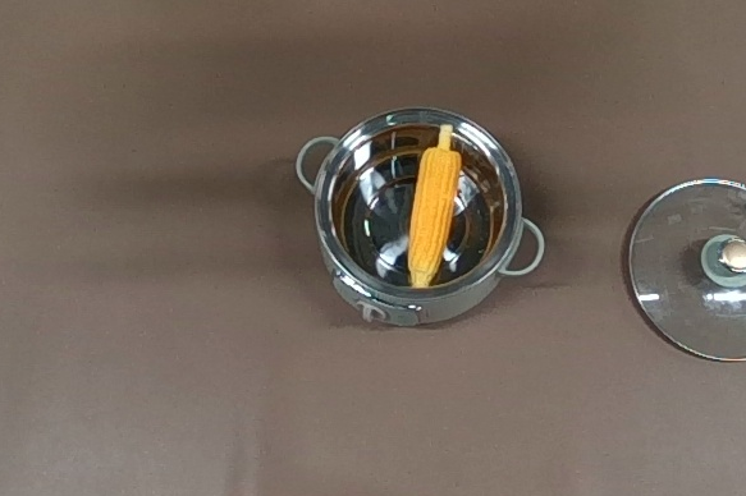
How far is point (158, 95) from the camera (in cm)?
118.2
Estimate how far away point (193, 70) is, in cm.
119.1
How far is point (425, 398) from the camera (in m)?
1.028
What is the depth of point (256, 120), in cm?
116.1
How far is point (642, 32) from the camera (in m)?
1.195
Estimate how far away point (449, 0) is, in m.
1.219
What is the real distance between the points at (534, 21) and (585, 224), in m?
0.309
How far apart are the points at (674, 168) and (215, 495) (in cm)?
71.5
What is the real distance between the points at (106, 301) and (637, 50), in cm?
79.6
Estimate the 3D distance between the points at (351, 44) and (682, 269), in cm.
53.9
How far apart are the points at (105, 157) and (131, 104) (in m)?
0.084
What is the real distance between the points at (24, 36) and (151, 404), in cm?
56.5
